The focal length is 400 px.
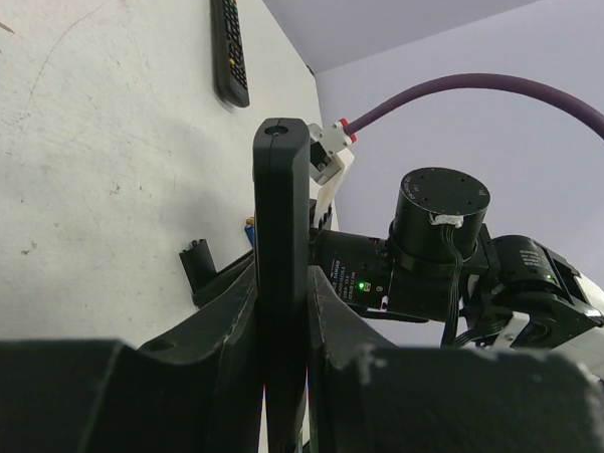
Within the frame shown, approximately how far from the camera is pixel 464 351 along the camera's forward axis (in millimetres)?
34

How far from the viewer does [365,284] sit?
0.963 ft

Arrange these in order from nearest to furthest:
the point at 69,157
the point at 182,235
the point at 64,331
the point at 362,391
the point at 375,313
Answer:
1. the point at 362,391
2. the point at 64,331
3. the point at 69,157
4. the point at 375,313
5. the point at 182,235

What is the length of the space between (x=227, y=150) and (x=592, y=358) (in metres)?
0.391

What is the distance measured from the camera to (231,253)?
41.8 cm

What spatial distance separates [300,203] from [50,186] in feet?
0.682

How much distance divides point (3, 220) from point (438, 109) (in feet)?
2.744

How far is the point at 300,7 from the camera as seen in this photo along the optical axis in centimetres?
76.9

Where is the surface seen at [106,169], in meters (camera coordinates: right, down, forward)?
(-0.138, -0.040, 0.277)

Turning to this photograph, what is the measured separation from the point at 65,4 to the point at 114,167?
0.116 metres

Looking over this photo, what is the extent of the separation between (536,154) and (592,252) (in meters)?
0.212

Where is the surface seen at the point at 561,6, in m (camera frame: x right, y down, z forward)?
(0.527, -0.447, 0.795)

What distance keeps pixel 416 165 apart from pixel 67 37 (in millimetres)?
721

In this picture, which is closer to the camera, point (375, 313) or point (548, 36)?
point (375, 313)

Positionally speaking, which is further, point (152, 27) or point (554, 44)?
point (554, 44)

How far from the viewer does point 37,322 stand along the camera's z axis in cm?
21.0

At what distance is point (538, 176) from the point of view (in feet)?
2.526

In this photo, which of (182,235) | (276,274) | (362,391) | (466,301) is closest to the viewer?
(362,391)

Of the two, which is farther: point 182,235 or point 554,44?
point 554,44

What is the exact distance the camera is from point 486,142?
81.4cm

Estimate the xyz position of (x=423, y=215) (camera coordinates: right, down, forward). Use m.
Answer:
(0.074, -0.007, 0.242)

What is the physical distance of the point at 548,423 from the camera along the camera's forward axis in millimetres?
30

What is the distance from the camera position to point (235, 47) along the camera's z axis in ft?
1.570
